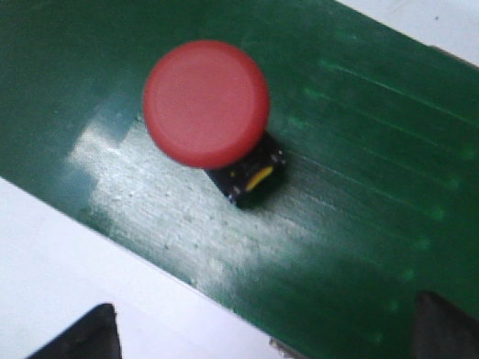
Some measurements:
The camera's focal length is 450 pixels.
The red button appears at a camera distance of 0.142 m.
To fit around the red button, the fingers should spread 0.040 m.
